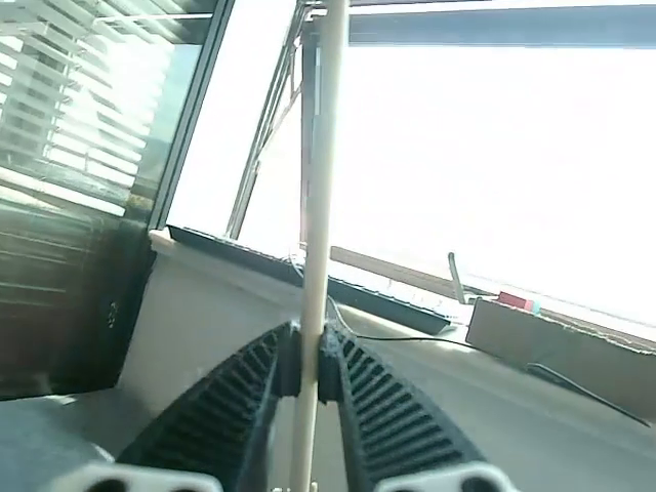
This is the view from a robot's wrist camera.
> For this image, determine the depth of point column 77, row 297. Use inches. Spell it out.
twenty-seven inches
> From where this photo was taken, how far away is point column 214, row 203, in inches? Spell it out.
thirty-three inches
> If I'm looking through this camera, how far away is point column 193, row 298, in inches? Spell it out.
twenty-eight inches
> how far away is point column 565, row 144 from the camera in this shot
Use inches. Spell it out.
twenty-six inches
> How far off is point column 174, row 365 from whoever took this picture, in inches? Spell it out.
twenty-nine inches
